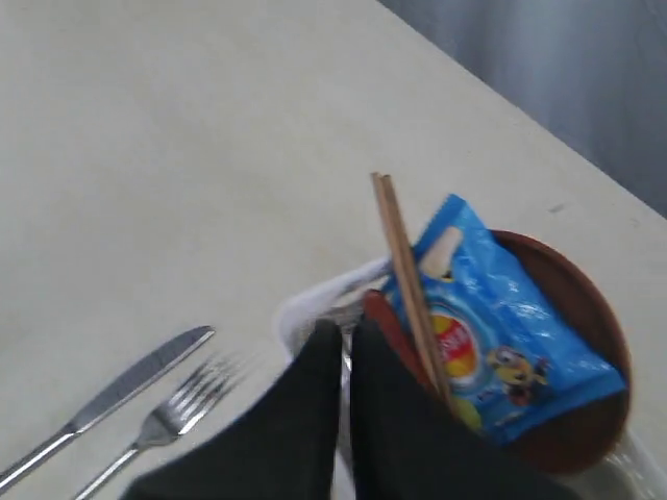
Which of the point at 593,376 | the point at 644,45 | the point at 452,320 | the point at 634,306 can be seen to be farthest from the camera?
the point at 644,45

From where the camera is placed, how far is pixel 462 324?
0.966 feet

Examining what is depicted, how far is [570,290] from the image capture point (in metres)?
0.269

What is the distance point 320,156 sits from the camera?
463mm

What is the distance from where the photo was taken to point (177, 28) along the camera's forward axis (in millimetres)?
527

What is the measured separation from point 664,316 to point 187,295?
37.8 centimetres

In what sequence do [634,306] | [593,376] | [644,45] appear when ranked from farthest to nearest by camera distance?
[644,45] > [634,306] > [593,376]

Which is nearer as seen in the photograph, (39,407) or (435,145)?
(39,407)

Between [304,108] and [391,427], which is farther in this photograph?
[304,108]

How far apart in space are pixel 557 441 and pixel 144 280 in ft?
0.955

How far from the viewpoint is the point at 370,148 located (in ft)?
1.559

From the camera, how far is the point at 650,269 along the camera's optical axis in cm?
44.0

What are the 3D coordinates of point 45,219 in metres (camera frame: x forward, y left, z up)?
(0.398, 0.221, 0.009)

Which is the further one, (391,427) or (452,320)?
(452,320)

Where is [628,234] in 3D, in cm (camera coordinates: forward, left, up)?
(45.7, -26.1, -0.4)

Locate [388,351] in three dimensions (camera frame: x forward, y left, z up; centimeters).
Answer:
(10.0, -1.1, -2.4)

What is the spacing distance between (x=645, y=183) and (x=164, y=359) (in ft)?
2.585

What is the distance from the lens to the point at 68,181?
418mm

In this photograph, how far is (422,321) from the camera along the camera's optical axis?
30.5cm

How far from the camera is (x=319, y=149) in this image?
46.7cm

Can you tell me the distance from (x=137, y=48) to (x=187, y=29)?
5.5 cm

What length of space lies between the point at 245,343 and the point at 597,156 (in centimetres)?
74.6

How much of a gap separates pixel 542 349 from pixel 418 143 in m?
0.264
